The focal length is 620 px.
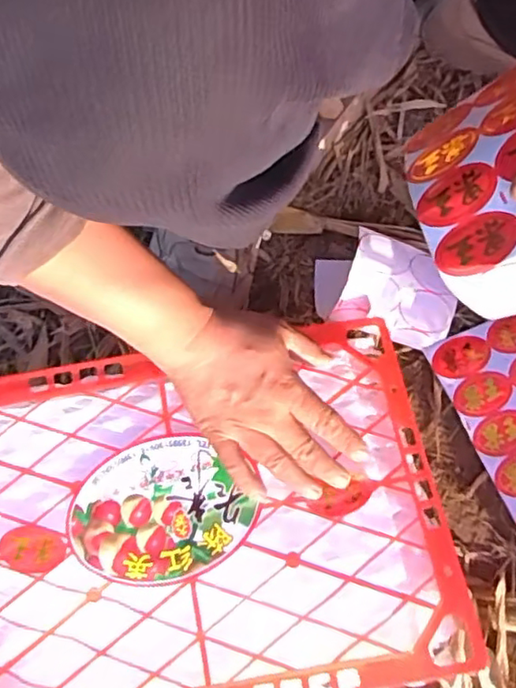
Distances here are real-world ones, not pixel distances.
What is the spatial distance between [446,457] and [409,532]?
111 mm

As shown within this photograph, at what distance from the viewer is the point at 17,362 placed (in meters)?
0.626

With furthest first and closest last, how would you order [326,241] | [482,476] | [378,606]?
[326,241]
[482,476]
[378,606]

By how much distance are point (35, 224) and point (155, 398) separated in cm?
21.2

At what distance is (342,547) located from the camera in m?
0.509

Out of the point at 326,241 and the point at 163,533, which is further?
the point at 326,241

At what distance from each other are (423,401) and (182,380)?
261 mm

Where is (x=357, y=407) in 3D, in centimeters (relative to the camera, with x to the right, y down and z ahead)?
(8.6, 5.4, 54.4)

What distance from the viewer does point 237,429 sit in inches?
18.80

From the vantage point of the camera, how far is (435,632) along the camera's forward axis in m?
0.501

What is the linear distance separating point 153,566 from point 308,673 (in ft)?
0.469

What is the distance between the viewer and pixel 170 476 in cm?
52.1

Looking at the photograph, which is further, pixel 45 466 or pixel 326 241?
pixel 326 241

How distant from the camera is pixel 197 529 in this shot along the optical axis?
51.6 cm

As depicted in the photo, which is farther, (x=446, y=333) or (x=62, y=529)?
(x=446, y=333)

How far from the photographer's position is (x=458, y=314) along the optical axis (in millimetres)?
622

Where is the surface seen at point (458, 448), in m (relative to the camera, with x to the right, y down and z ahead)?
(0.187, 0.097, 0.597)

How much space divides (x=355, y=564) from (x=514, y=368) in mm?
248

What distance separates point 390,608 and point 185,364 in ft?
0.800

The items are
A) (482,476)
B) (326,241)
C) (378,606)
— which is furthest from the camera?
(326,241)

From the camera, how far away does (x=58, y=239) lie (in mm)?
379

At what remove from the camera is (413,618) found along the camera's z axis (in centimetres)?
49.7

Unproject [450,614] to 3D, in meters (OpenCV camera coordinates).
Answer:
(0.148, 0.208, 0.502)
